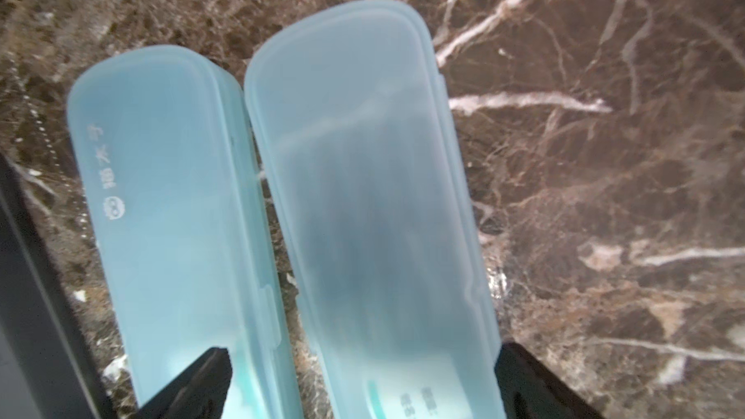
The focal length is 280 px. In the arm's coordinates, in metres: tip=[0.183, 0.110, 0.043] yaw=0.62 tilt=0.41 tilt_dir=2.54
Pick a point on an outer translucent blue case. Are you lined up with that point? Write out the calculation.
Outer translucent blue case: pixel (373, 193)
Spot straight below the gripper: (370, 314)
Gap right in the image ≈ 0.000 m
Gap up in the image ≈ 0.054 m
Image right, in the arm's axes = (cos(yaw), sin(yaw)) = (cos(0.62), sin(0.62)) = (0.814, 0.581)
Image up, in the arm's axes = (-sin(yaw), cos(yaw)) = (-0.581, 0.814)
Move = gap right × image right + gap up × image up = 0.000 × (0.814, 0.581) + 0.054 × (-0.581, 0.814) = (-0.031, 0.044) m
New position = tip + move = (0.183, 0.110) + (-0.031, 0.044) = (0.152, 0.154) m
Distance to move = √((-0.031)² + 0.044²) = 0.054 m
Lined up (within 0.02 m)? 0.054 ≥ 0.02, so no
